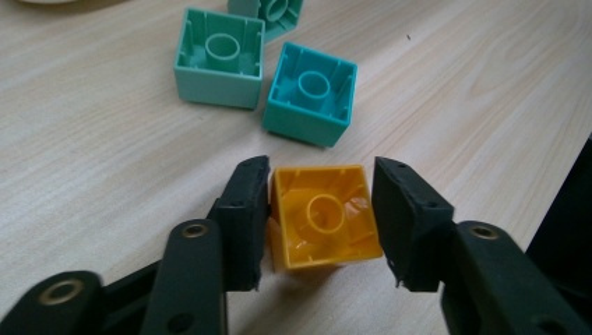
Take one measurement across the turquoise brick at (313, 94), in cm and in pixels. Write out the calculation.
Physical span ≈ 3.6 cm
Endpoints: (300, 139), (325, 54)
Span in pixels = √((325 - 300)² + (139 - 54)²) = 89 px
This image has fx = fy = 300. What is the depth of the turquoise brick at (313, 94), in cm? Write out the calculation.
Depth = focal length · physical span / span in pixels = 300 · 3.6 / 89 = 12.1 cm
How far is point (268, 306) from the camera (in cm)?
10.2
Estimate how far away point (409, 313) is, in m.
0.111
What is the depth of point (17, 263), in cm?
9.1
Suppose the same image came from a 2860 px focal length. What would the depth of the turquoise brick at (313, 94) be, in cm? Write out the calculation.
Depth = focal length · physical span / span in pixels = 2860 · 3.6 / 89 = 115.7 cm
